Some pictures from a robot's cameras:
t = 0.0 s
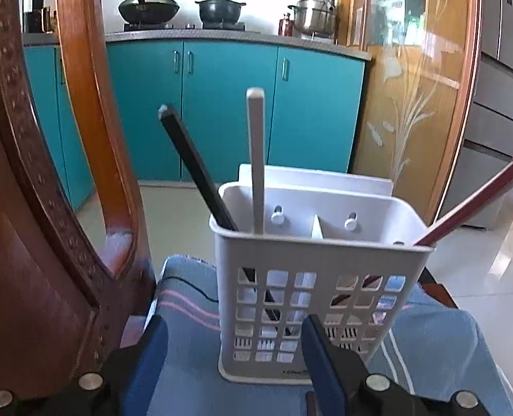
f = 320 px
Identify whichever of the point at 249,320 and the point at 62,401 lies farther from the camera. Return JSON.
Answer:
{"answer": "point at 249,320"}
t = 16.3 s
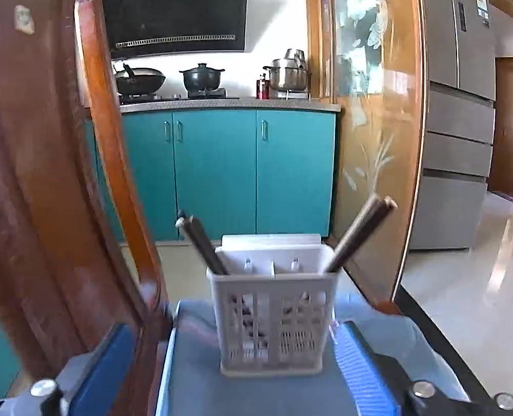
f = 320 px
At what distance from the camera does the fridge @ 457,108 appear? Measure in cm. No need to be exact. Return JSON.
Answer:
{"answer_cm": 152}
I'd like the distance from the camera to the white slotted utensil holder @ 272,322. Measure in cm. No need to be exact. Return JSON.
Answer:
{"answer_cm": 34}
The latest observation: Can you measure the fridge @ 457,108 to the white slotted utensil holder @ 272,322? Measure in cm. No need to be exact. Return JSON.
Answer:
{"answer_cm": 182}
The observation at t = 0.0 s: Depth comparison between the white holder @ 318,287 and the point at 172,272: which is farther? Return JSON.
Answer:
{"answer": "point at 172,272"}
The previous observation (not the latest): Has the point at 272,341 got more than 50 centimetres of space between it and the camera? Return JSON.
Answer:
{"answer": false}
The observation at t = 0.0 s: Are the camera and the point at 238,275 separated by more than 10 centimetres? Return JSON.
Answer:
{"answer": true}
